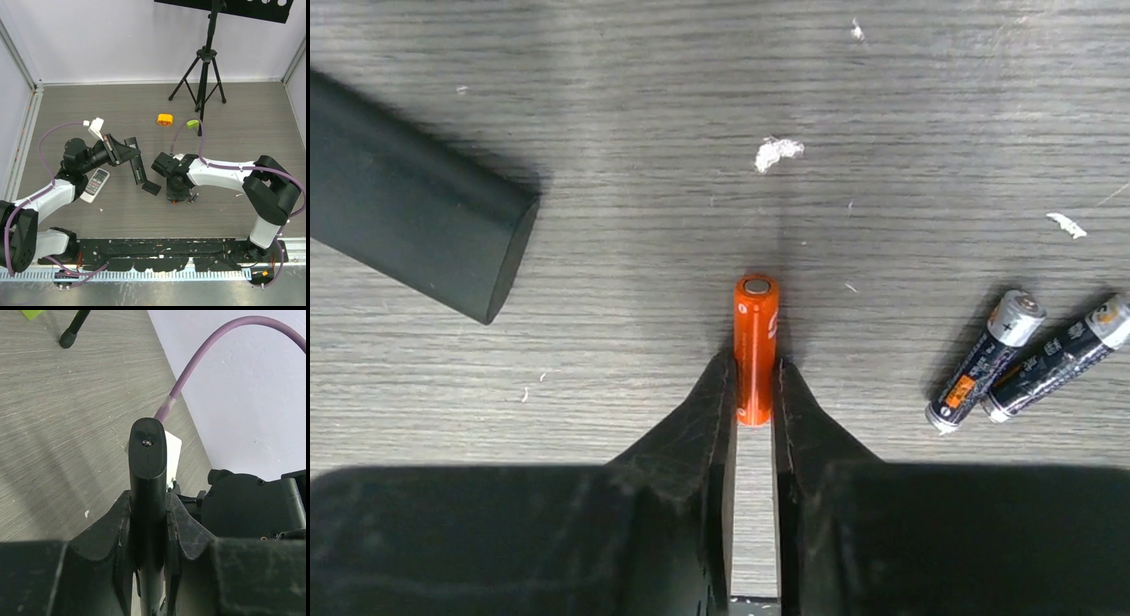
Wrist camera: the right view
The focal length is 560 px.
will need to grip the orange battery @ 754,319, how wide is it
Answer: 1.0cm
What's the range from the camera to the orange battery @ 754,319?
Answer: 12.7cm
